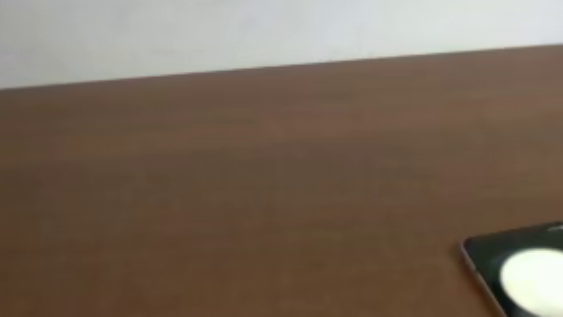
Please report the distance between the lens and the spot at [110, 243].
The spot at [110, 243] sits about 15.9 in away.
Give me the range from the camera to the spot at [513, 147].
That's 18.6 in.
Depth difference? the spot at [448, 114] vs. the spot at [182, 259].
Something like 5.4 in.
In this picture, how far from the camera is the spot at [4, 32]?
Maybe 23.5 in.
